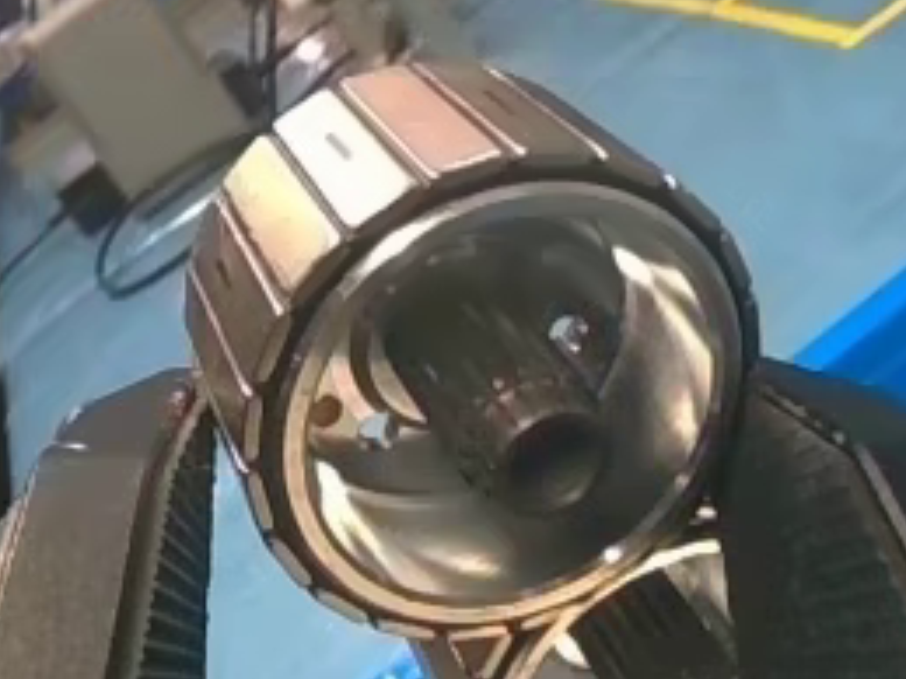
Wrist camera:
width of the metal roller at pixel <470, 323>	3.4 cm
